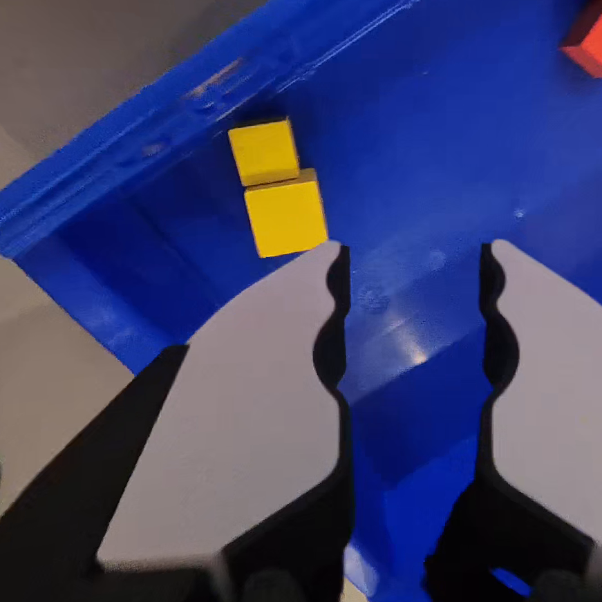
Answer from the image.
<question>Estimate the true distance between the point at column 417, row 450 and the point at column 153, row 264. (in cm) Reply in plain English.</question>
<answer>Straight-line distance, the point at column 417, row 450 to the point at column 153, row 264: 15.2 centimetres.</answer>
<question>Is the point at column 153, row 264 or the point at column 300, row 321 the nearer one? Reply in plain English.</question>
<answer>Between the point at column 153, row 264 and the point at column 300, row 321, the lens is nearest to the point at column 300, row 321.</answer>
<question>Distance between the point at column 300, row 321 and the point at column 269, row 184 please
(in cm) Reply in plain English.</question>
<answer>As the crow flies, the point at column 300, row 321 to the point at column 269, row 184 is 11.4 centimetres.</answer>
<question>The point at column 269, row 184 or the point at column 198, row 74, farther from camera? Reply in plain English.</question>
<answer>Of the point at column 269, row 184 and the point at column 198, row 74, the one sitting further away is the point at column 269, row 184.</answer>
